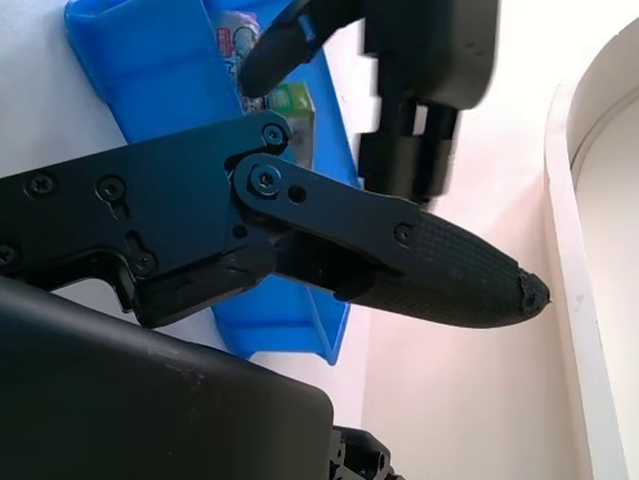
The distance from the camera to the spot at (x=287, y=361) exceeds that to the tray seen at (x=155, y=56) by 19.8 centimetres.
The distance from the camera to the spot at (x=223, y=328) exceeds that to the spot at (x=76, y=137) by 8.4 centimetres.
The distance from the camera to the spot at (x=106, y=123) exceeds that to the spot at (x=54, y=180) by 17.0 centimetres.
The picture puts the spot at (x=384, y=241) at a depth of 8.4 centimetres.
